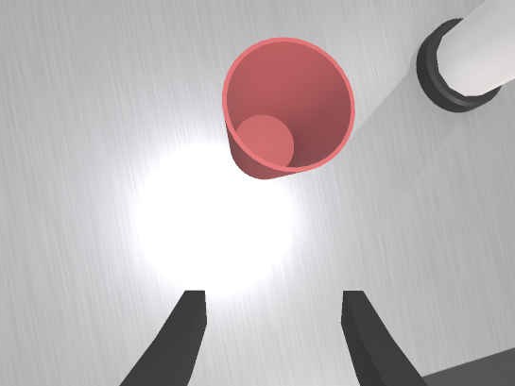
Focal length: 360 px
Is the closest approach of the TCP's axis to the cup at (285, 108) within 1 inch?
no
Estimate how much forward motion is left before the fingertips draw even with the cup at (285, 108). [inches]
roughly 8.9 inches
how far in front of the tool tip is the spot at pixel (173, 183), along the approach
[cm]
roughly 20.8 centimeters
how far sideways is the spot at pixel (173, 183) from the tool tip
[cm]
8.8 centimeters left
